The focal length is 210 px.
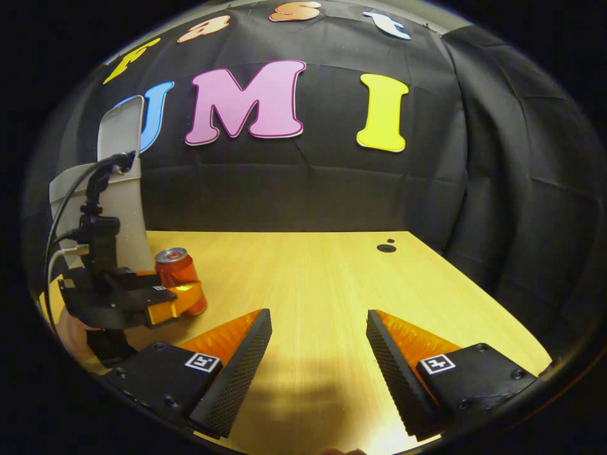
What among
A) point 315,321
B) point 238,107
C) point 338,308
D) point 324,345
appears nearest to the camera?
point 324,345

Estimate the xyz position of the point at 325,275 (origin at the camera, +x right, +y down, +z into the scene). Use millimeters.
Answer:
(43, 108, 386)

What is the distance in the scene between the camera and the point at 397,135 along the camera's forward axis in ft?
1.628

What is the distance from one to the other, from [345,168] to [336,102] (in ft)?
0.739

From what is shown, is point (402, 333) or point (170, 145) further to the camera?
point (170, 145)

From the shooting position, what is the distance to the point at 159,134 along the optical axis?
452 millimetres

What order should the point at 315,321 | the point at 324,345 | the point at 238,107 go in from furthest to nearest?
the point at 238,107 > the point at 315,321 > the point at 324,345

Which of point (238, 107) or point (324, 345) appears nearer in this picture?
point (324, 345)

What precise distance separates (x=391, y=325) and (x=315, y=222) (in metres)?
0.523

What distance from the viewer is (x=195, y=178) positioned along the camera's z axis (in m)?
0.537

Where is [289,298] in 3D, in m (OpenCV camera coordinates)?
(-0.024, 0.132, 0.312)

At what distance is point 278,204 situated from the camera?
1.946 ft

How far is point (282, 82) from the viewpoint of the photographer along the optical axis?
41.8cm

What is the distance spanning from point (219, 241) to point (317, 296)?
0.367m

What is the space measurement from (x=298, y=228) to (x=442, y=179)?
54.0cm

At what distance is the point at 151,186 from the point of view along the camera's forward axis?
53.5cm

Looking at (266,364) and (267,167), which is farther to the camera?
(267,167)

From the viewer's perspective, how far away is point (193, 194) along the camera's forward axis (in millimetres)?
564

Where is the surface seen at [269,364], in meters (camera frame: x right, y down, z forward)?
(-0.042, 0.177, 0.177)

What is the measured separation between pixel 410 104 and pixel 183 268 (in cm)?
73.9

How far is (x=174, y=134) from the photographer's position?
0.461 m

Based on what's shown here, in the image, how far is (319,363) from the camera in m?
0.181

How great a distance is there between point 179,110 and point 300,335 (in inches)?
27.93
